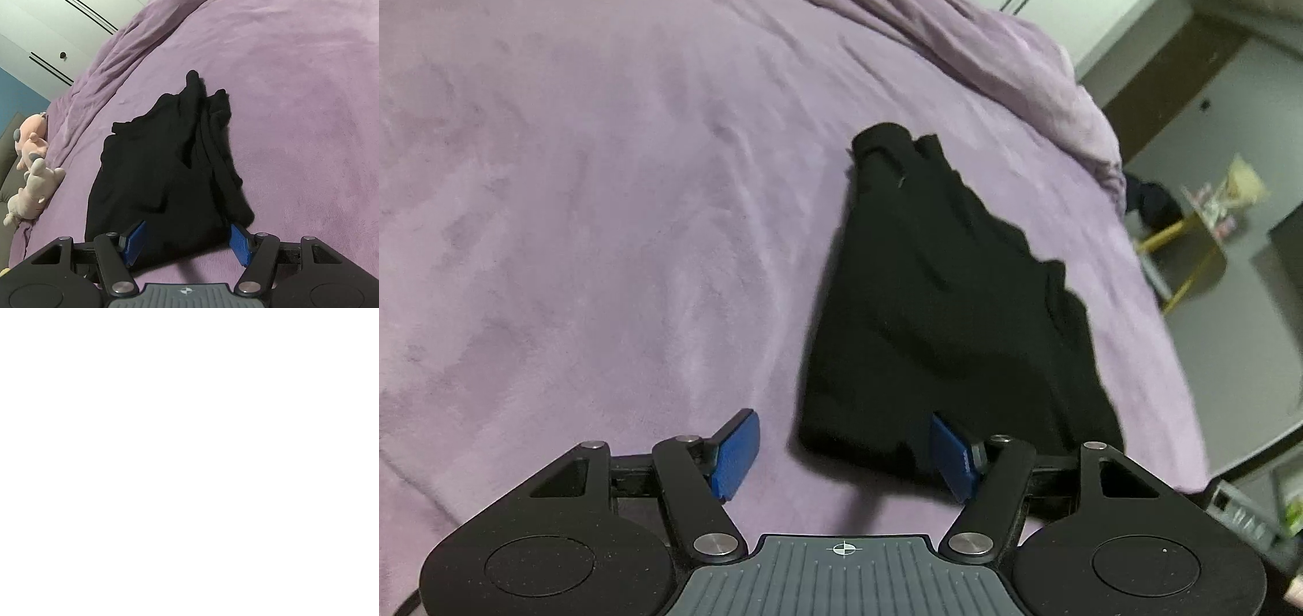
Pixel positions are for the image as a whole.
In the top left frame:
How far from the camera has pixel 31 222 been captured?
886 millimetres

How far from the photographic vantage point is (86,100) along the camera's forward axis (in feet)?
2.82

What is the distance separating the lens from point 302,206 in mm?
119

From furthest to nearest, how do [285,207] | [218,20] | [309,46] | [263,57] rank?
[218,20] > [263,57] > [309,46] > [285,207]

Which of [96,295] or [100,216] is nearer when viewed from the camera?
[96,295]

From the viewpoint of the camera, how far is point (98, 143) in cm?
58.3

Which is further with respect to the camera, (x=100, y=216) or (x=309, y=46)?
(x=100, y=216)

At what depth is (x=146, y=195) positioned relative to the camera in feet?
0.64

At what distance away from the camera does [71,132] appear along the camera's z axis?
90.1 cm

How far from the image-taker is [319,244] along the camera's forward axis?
73 millimetres

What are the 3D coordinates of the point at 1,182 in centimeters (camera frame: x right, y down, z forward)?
(-143.4, 17.6, 116.3)

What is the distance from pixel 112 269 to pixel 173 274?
116mm

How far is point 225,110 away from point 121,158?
0.18 meters

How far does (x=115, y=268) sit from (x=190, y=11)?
86.8cm

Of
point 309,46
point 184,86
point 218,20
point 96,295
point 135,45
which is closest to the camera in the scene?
point 96,295

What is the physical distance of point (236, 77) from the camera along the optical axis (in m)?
0.26

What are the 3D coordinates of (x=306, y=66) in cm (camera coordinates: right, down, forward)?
(11.6, -8.9, 17.7)

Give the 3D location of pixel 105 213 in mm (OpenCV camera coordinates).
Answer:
(-101, 70, 235)

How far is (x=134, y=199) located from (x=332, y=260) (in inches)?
6.99

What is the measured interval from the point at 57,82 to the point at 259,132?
2.60 metres

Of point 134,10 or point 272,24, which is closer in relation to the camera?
point 272,24

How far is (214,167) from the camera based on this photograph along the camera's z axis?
7.13 inches

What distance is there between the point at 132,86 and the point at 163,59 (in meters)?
0.15
